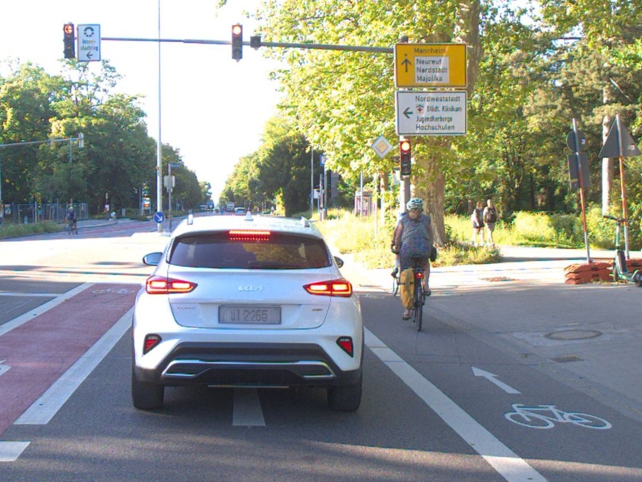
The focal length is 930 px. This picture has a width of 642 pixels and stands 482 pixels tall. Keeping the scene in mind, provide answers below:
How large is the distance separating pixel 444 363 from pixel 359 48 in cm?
1438

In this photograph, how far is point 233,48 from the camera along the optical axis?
74.2 feet

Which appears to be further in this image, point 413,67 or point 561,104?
point 561,104

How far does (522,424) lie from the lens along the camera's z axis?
7103 mm

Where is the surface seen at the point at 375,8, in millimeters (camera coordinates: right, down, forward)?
(1422, -5723, 24048)

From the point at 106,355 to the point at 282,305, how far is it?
12.8 ft

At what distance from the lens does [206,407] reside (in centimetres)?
708

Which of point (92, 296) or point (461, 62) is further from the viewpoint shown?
point (461, 62)

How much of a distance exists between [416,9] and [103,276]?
11.4 m

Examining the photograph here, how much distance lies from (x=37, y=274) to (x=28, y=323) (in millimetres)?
9121

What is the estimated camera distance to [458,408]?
7.62m

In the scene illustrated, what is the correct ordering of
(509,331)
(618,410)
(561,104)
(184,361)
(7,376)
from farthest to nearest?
(561,104) > (509,331) > (7,376) > (618,410) > (184,361)

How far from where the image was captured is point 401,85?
22.9 meters

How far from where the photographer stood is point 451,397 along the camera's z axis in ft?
26.5

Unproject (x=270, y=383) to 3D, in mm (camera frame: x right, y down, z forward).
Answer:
(-367, 976, 6698)

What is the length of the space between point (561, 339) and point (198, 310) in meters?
6.28

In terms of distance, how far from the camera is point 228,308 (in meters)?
6.67

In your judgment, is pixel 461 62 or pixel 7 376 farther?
pixel 461 62

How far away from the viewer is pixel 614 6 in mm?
24265

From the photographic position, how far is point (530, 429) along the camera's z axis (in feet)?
22.9

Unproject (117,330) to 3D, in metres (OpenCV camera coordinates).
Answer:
(-2.65, 1.11, 11.99)

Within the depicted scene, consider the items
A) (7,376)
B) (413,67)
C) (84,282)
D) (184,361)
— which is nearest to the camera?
(184,361)

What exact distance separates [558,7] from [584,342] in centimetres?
1327
